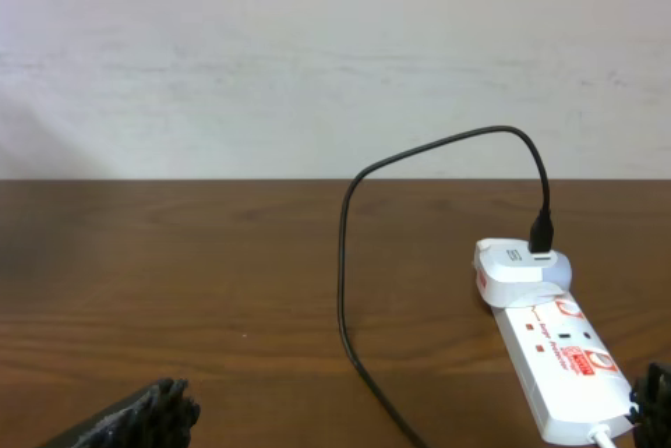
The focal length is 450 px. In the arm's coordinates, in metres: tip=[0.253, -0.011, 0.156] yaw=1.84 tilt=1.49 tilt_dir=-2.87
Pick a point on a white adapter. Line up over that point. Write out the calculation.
White adapter: pixel (516, 265)
Where the gripper would land: below the image
Error right in the image: about 0.088 m
Error up in the image: about 0.225 m
Image right, in the arm's axes = (cos(yaw), sin(yaw)) = (cos(1.84), sin(1.84)) = (-0.266, 0.964)
Image up, in the arm's axes = (-sin(yaw), cos(yaw)) = (-0.964, -0.266)
Move = error right * image right + error up * image up = 0.088 * (-0.266, 0.964) + 0.225 * (-0.964, -0.266) = (-0.240, 0.025) m
Goal = tip + move = (0.253, -0.011) + (-0.240, 0.025) = (0.013, 0.014) m
Length of the move = sqrt((-0.240)^2 + 0.025^2) = 0.241 m
Already lined up (within 0.02 m)? 0.241 >= 0.02, so no
